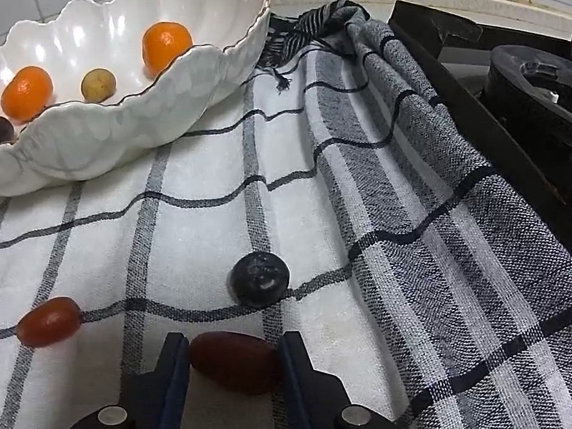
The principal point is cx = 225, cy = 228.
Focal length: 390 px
Prompt: in camera coordinates (x right, y down, z forward), what is the position of the blueberry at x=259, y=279? use cm.
Response: 1.0, 1.5, 14.1

